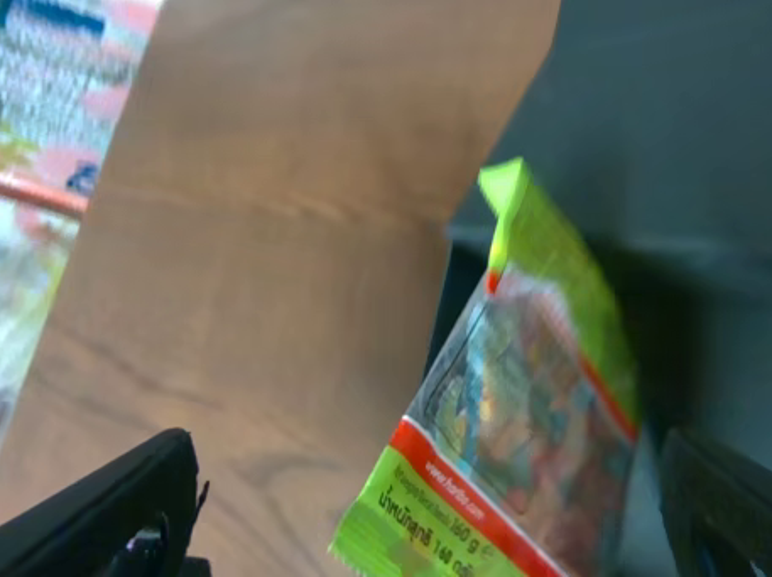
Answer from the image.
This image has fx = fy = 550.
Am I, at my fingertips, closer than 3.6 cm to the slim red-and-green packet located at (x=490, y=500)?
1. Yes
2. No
2

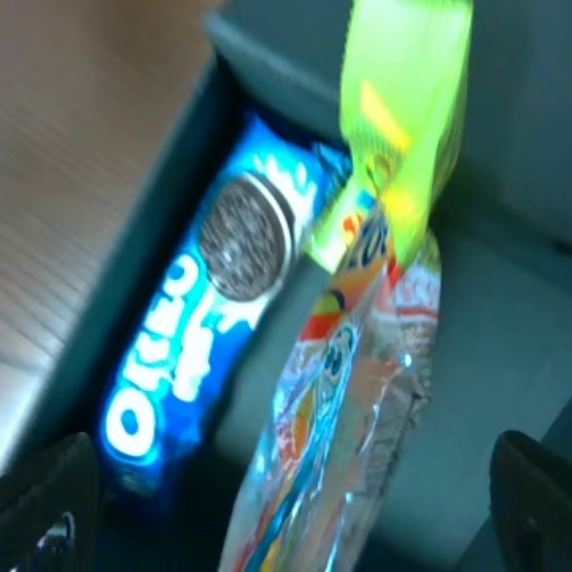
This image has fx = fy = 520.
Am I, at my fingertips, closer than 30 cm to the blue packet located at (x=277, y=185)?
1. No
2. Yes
2

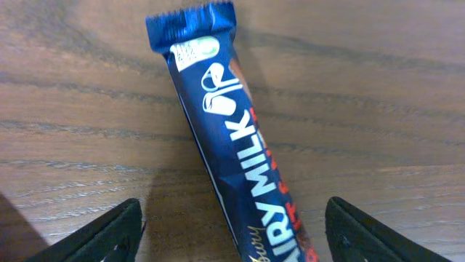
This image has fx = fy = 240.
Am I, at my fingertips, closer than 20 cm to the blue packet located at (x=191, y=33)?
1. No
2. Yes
2

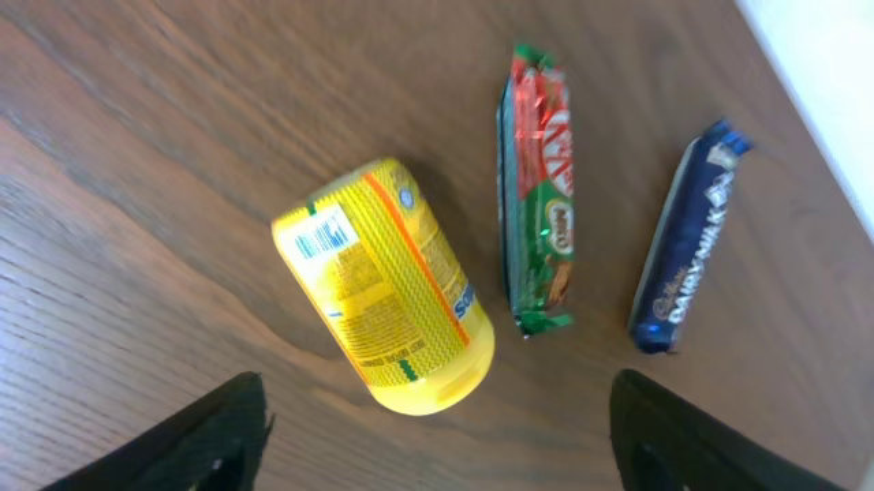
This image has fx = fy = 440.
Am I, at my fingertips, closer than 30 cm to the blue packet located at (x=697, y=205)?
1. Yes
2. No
1

